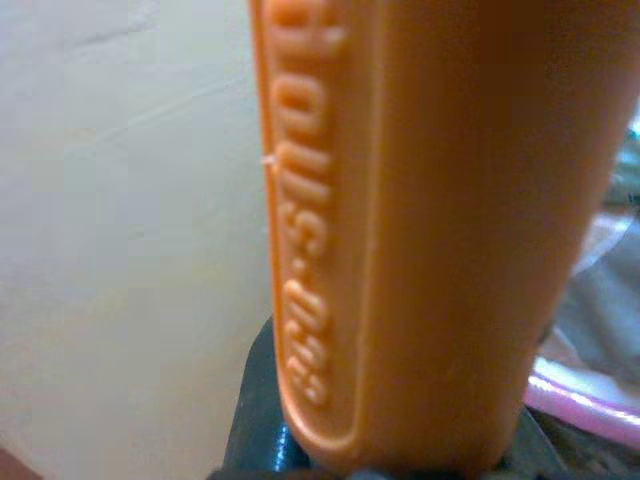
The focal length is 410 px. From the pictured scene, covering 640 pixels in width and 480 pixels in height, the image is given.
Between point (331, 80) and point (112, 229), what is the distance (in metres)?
0.409

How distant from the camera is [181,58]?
0.410 m

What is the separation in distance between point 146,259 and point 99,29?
8.65 inches

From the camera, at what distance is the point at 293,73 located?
0.167 feet

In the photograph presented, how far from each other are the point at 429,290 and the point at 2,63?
39.2cm

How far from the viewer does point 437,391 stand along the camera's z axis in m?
0.057

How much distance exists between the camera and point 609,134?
50 millimetres

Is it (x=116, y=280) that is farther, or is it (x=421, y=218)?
(x=116, y=280)

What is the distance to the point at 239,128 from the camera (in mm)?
479

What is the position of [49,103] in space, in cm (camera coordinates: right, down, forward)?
(-22.9, -11.3, 33.6)

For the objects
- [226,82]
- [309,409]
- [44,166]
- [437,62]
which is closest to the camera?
[437,62]

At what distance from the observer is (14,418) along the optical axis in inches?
14.70

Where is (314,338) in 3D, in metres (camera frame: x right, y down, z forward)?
(-0.002, 0.016, 0.064)

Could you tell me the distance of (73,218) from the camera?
0.370 m

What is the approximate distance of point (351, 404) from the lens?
6.1cm

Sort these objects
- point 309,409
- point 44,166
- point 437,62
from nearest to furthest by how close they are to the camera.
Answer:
point 437,62
point 309,409
point 44,166

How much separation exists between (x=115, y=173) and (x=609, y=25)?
41.7cm

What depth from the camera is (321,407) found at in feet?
0.212

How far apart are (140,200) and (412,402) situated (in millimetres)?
412

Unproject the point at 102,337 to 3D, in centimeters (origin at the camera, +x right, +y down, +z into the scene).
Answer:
(-22.8, 10.1, 41.6)

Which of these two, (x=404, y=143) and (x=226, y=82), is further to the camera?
(x=226, y=82)

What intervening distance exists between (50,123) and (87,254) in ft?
0.400
